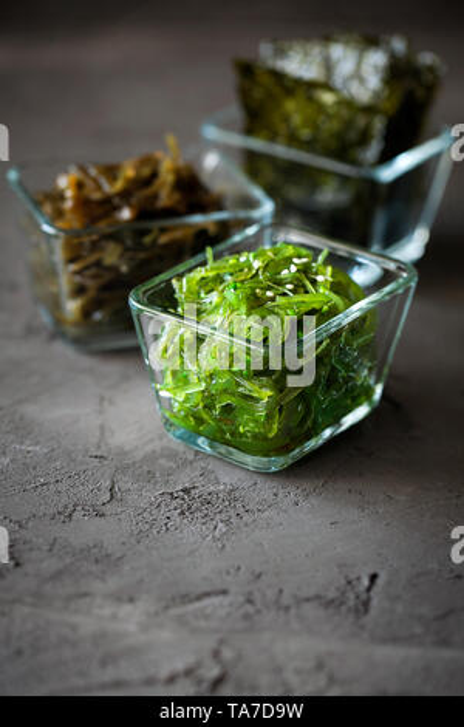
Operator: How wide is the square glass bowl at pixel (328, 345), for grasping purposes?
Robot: About 9.0cm, judging by the image.
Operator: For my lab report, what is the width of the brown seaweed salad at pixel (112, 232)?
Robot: I'd say 8.0cm.
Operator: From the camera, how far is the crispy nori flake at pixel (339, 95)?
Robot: That's 73.8cm.
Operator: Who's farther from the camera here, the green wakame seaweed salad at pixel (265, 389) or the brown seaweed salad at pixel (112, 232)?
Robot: The brown seaweed salad is the farther one.
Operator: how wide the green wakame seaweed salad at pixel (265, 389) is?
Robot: I'd estimate 8.9cm.
